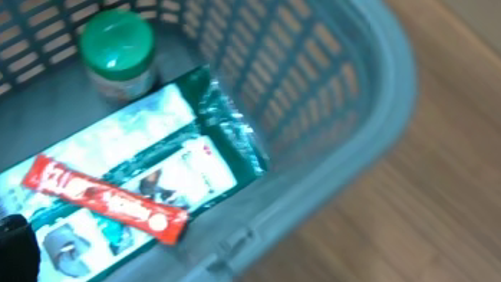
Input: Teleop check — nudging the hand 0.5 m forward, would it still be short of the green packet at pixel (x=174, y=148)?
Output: No
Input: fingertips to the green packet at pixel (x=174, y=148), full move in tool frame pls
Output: The TCP reaches the green packet at pixel (x=174, y=148) after a tool-frame translation of 0.107 m to the left, 0.201 m down and 0.319 m forward.
